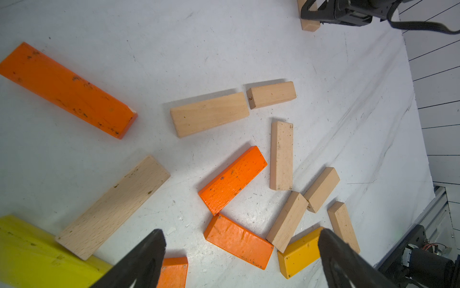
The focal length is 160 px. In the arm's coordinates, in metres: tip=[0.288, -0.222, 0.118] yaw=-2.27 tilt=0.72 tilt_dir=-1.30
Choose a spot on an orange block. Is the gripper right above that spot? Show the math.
Orange block: at (79, 101)
Spot straight below the gripper: (197, 200)
Gap right in the image ≈ -0.106 m
Gap up in the image ≈ 0.089 m
Image right, in the arm's axes = (cos(yaw), sin(yaw)) = (cos(-2.27), sin(-2.27)) = (-0.644, -0.765)
Image up, in the arm's axes = (-sin(yaw), cos(yaw)) = (0.765, -0.644)
Move = gap right × image right + gap up × image up = -0.106 × (-0.644, -0.765) + 0.089 × (0.765, -0.644) = (0.136, 0.024) m
Target = tip + move = (0.288, -0.222) + (0.136, 0.024) = (0.424, -0.198) m
Distance to move = √(0.136² + 0.024²) = 0.138 m
Lined up (within 0.02 m)? 0.138 ≥ 0.02, so no
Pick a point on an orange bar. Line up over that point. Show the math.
Orange bar: at (224, 233)
Spot straight below the gripper: (197, 200)
Gap right in the image ≈ 0.027 m
Gap up in the image ≈ -0.034 m
Image right, in the arm's axes = (cos(yaw), sin(yaw)) = (cos(-2.27), sin(-2.27)) = (-0.644, -0.765)
Image up, in the arm's axes = (-sin(yaw), cos(yaw)) = (0.765, -0.644)
Move = gap right × image right + gap up × image up = 0.027 × (-0.644, -0.765) + (-0.034) × (0.765, -0.644) = (-0.043, 0.001) m
Target = tip + move = (0.288, -0.222) + (-0.043, 0.001) = (0.245, -0.221) m
Distance to move = √((-0.043)² + 0.001²) = 0.043 m
Lined up before the move (within 0.02 m)? 0.043 ≥ 0.02, so no
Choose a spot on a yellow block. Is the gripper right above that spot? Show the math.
Yellow block: at (301, 254)
Spot straight below the gripper: (197, 200)
Gap right in the image ≈ 0.139 m
Gap up in the image ≈ -0.079 m
Image right, in the arm's axes = (cos(yaw), sin(yaw)) = (cos(-2.27), sin(-2.27)) = (-0.644, -0.765)
Image up, in the arm's axes = (-sin(yaw), cos(yaw)) = (0.765, -0.644)
Move = gap right × image right + gap up × image up = 0.139 × (-0.644, -0.765) + (-0.079) × (0.765, -0.644) = (-0.150, -0.055) m
Target = tip + move = (0.288, -0.222) + (-0.150, -0.055) = (0.138, -0.277) m
Distance to move = √((-0.150)² + (-0.055)²) = 0.160 m
Lined up (within 0.02 m)? 0.160 ≥ 0.02, so no
